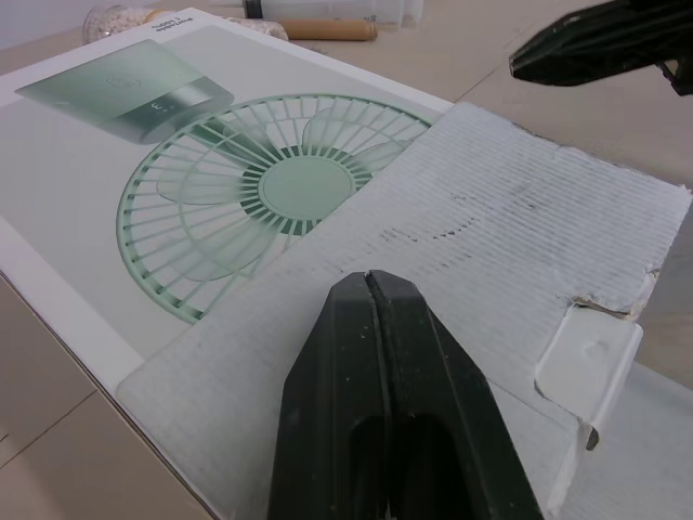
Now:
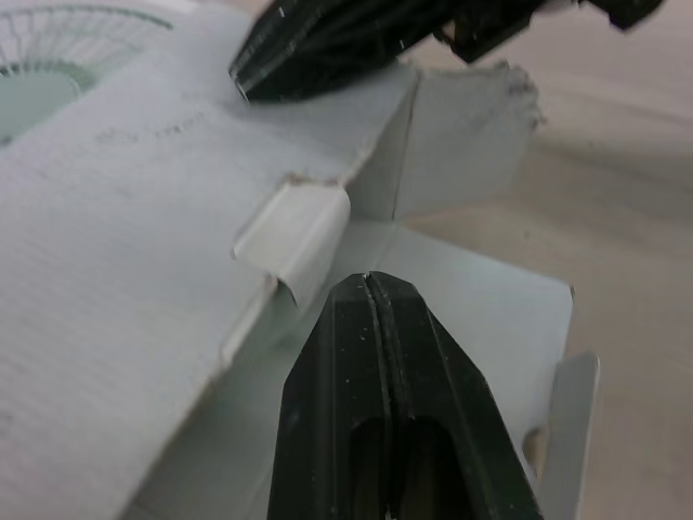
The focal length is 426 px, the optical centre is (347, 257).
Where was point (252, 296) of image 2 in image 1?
[570, 441]
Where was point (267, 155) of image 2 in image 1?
[549, 276]
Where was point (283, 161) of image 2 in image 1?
[566, 286]
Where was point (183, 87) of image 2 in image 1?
[449, 187]
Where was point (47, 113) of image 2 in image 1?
[329, 199]
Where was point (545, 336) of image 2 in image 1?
out of view
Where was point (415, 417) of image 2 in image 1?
on the gripper
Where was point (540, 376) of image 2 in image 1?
out of view
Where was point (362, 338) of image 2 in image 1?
on the gripper
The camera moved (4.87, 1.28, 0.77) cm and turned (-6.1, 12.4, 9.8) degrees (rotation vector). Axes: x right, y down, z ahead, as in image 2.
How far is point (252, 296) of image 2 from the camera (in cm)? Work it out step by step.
In image 1: (570, 441)
Lens distortion: small
Without the rotation = (570, 441) rotated by (6.1, -12.4, -9.8) degrees = (479, 348)
Parallax in x = 479 - 252 = 227 px
Pixels from centre = 479 - 347 = 132 px
Depth = (focal length * move right - pixels from centre * move ahead) / parallax = (426 * 4.87 - 132 * 0.77) / 227 = (2074.62 - 101.64) / 227 = 1972.98 / 227 = 8.7 cm
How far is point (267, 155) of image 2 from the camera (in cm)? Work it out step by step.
In image 1: (549, 276)
Lens distortion: small
Without the rotation = (549, 276) rotated by (6.1, -12.4, -9.8) degrees = (443, 206)
Parallax in x = 443 - 267 = 176 px
Pixels from centre = 443 - 347 = 96 px
Depth = (focal length * move right - pixels from centre * move ahead) / parallax = (426 * 4.87 - 96 * 0.77) / 176 = (2074.62 - 73.92) / 176 = 2000.7 / 176 = 11.4 cm
